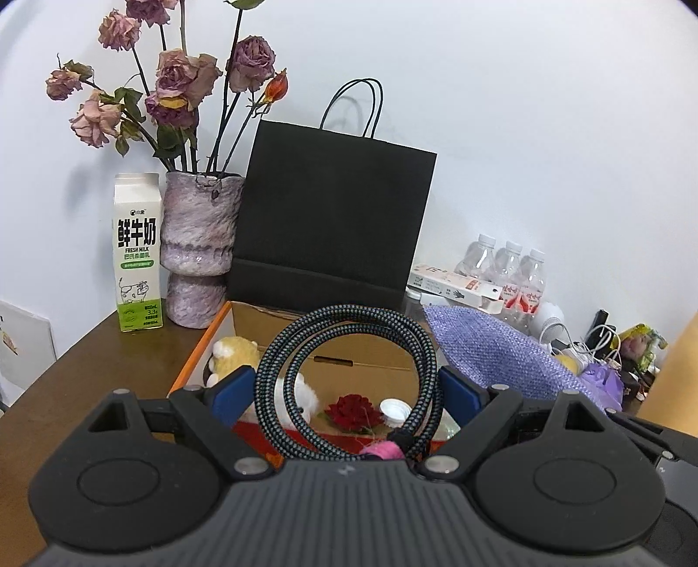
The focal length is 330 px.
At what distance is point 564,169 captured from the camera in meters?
0.52

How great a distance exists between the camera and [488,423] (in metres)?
0.08

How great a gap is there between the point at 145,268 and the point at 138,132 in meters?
0.20

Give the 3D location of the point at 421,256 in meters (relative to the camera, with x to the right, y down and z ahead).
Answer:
(0.133, -0.062, 0.574)

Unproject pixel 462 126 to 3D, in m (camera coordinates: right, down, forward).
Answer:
(0.202, -0.289, 0.496)

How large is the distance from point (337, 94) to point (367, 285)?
31.1 centimetres

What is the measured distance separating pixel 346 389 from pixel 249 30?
0.61 meters

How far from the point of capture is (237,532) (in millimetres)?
39

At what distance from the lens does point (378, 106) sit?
1.579 ft

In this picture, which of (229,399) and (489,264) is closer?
(229,399)

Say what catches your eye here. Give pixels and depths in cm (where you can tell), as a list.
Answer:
- open cardboard box [196,362]: 29.6 cm
- red flower [354,408]: 34.5 cm
- white cap [395,410]: 36.7 cm
- plush toy [236,353]: 32.8 cm
- coiled braided cable [345,384]

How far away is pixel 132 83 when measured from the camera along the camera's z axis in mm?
424

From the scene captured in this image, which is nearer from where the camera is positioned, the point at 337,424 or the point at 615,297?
the point at 337,424

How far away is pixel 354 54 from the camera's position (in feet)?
1.47

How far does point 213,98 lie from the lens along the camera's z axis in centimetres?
45.9

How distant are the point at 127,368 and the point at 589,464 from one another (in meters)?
0.45

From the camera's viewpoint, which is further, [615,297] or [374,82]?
[615,297]

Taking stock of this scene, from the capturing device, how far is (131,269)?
391 millimetres
